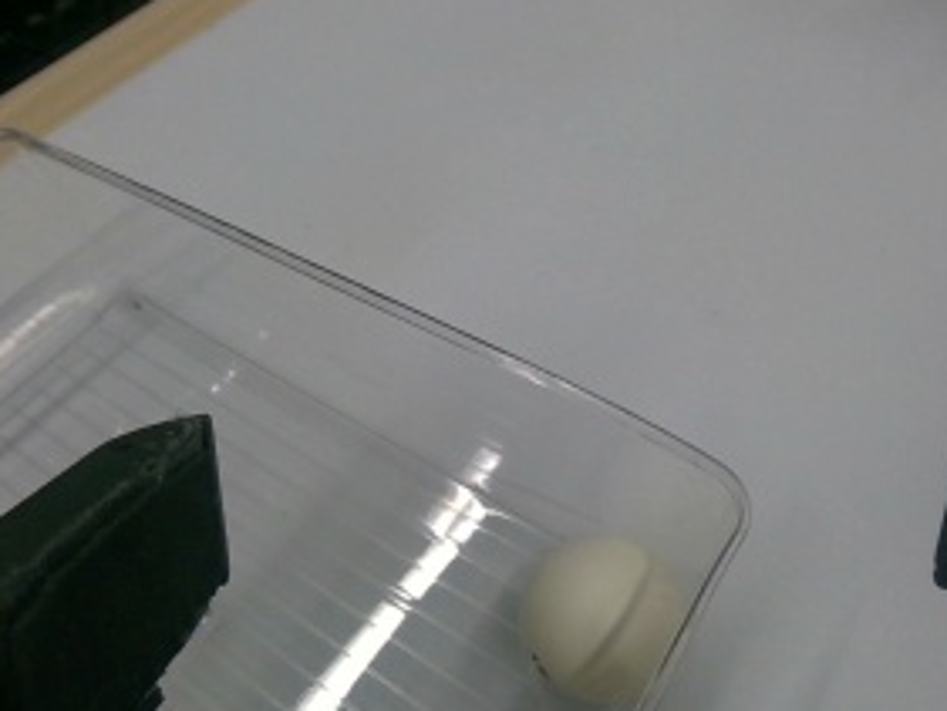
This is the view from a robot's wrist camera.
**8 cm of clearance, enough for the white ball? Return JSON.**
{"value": true}

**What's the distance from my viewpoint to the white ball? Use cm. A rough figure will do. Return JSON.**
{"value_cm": 17}

